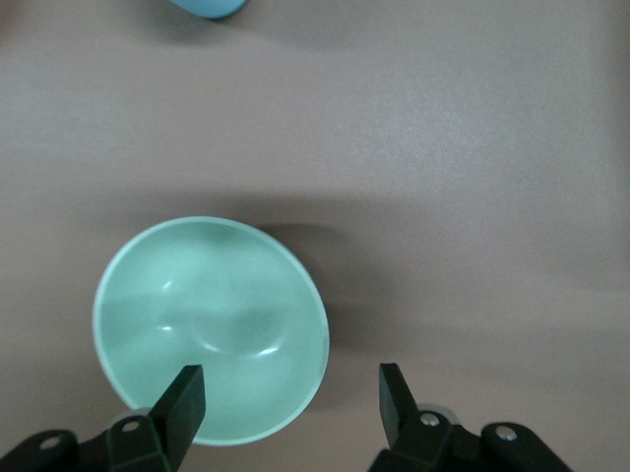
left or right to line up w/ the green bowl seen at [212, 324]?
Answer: left
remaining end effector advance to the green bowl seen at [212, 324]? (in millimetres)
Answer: roughly 100 millimetres
